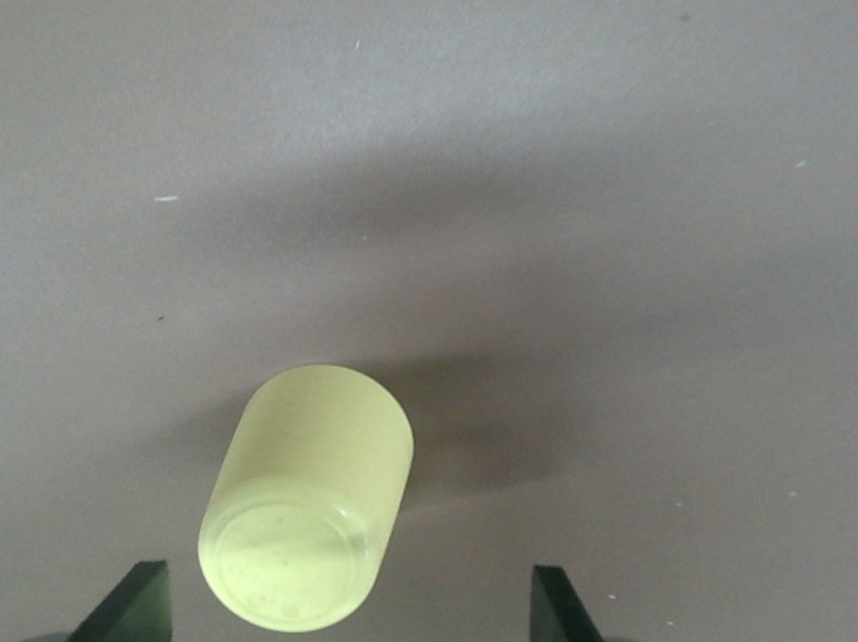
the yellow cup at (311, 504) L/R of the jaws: Left
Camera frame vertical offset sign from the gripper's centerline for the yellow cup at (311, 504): Up
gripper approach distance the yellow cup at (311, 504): 1.8cm
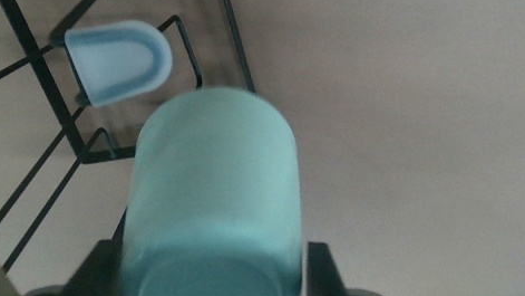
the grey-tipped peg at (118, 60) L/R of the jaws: Left
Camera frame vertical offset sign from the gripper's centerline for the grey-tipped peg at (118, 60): Up
